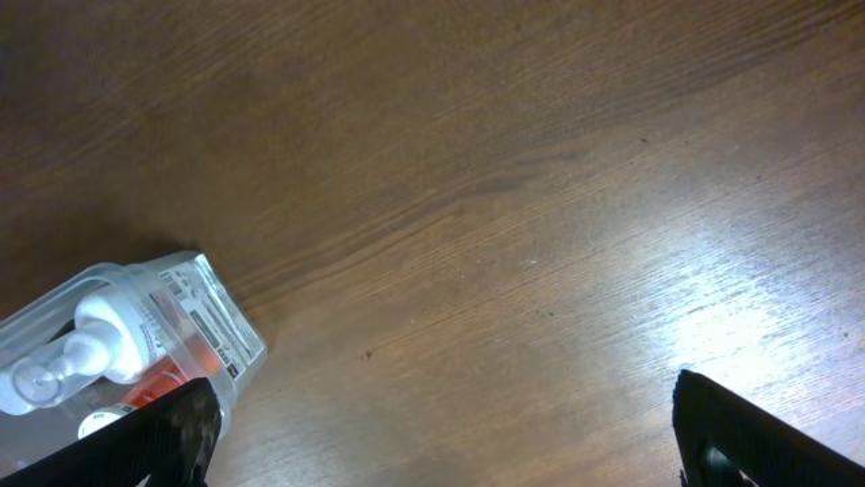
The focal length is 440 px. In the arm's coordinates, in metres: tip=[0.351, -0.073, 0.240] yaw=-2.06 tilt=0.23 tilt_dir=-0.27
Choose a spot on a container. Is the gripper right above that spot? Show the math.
Container: pixel (139, 317)
Spot straight below the gripper: (447, 222)
Gap right in the image ≈ -0.184 m
Gap up in the image ≈ -0.045 m
Image right, in the arm's axes = (cos(yaw), sin(yaw)) = (cos(-2.06), sin(-2.06)) = (-0.470, -0.883)
Image up, in the arm's axes = (-sin(yaw), cos(yaw)) = (0.883, -0.470)
Move = gap right × image right + gap up × image up = -0.184 × (-0.470, -0.883) + (-0.045) × (0.883, -0.470) = (0.047, 0.184) m
New position = tip + move = (0.351, -0.073) + (0.047, 0.184) = (0.398, 0.111) m
Length of the move = √(0.047² + 0.184²) = 0.190 m
Lined up (within 0.02 m)? 0.190 ≥ 0.02, so no
